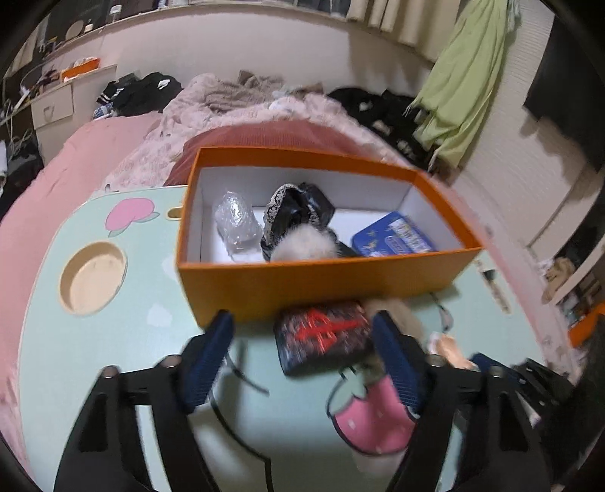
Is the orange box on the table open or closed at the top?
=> Open at the top
What depth does the camera see point column 419, row 265 at? (in cm) Digits only.
=> 15
From this vantage point, how far off is the mint table at column 113, row 340? (in cm) Digits only.
=> 12
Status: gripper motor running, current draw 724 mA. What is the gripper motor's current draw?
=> The gripper motor is drawing 724 mA.
Okay, the blue tin at column 395, row 236 versus the orange box at column 321, row 281: which one's closer to the camera?
=> orange box
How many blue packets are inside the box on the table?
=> There is one blue packet in the box.
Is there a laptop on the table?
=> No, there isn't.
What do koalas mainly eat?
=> Koalas mainly eat eucalyptus leaves.
